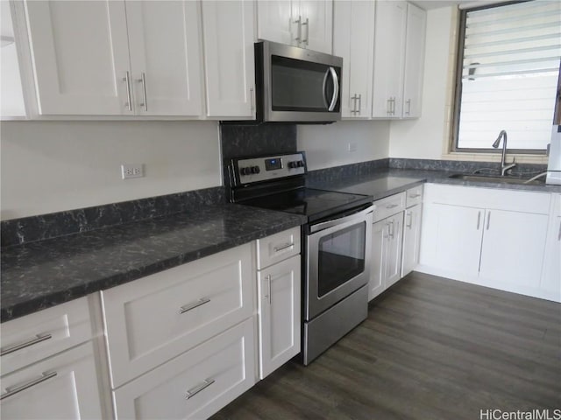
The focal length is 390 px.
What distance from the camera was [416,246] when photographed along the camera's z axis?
11.6 ft

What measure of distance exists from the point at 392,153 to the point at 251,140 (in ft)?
7.19

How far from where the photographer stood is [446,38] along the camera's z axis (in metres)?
3.61

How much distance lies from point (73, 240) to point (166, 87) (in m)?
0.76

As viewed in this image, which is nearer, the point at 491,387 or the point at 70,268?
the point at 70,268

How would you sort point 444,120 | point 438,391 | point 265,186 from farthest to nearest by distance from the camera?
point 444,120 > point 265,186 > point 438,391

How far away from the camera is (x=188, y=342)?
1.56m

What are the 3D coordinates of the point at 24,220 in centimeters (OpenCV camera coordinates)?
(-105, 4, 158)

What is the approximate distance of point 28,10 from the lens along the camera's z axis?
4.05ft

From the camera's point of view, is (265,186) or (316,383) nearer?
(316,383)

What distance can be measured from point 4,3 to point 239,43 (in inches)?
39.0

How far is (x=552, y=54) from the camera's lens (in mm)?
3238

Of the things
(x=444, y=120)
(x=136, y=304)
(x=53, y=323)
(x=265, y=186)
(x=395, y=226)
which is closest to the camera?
(x=53, y=323)

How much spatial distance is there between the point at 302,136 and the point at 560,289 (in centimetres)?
229

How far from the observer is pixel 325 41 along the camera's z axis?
246cm

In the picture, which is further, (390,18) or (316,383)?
(390,18)

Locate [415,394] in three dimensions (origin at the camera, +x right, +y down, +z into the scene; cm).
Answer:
(70, 95, 199)

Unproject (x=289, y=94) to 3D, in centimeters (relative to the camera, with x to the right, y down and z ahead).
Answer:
(5, -65, 216)

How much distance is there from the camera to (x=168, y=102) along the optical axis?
5.45 ft

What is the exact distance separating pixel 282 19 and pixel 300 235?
47.0 inches

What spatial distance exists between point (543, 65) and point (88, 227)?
12.2 ft

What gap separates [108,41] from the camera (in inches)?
56.7

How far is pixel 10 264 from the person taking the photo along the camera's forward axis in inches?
53.4
